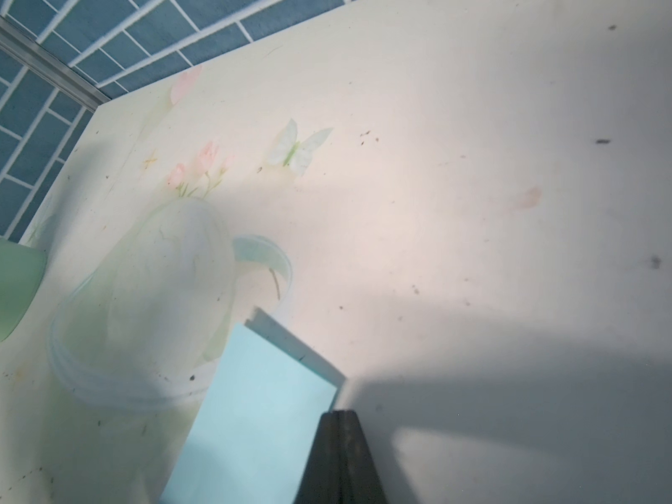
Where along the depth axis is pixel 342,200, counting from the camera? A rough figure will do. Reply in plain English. The camera is 141 mm from pixel 342,200.
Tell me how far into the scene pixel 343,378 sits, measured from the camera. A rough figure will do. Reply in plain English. About 107 mm.
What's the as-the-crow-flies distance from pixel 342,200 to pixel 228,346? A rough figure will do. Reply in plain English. That's roughly 87 mm.
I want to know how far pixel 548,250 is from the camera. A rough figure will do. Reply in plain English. About 92 mm.
